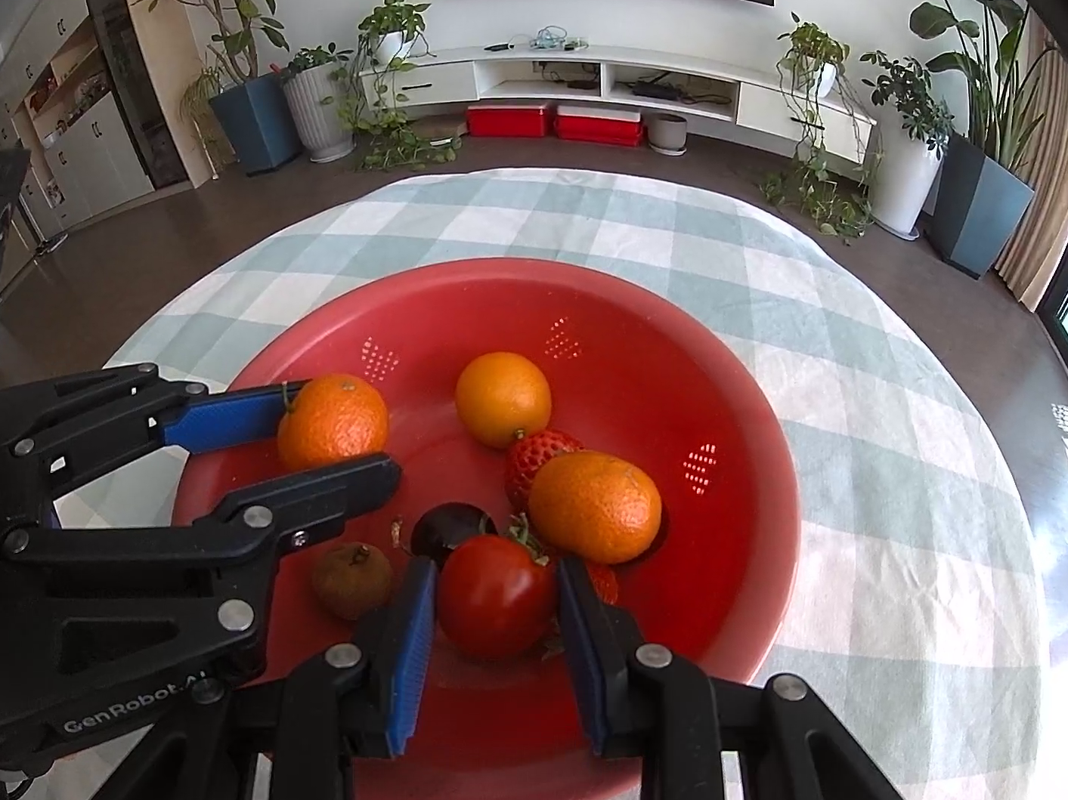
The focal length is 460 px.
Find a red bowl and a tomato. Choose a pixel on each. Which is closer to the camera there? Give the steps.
Red bowl: pixel (645, 383), depth ≈ 16.9 cm
Tomato: pixel (494, 594), depth ≈ 11.0 cm
Comparison: 11.0 < 16.9
Closer to the camera: tomato
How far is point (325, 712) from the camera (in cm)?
6.1
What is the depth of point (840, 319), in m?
0.229
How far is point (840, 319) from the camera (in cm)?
22.8
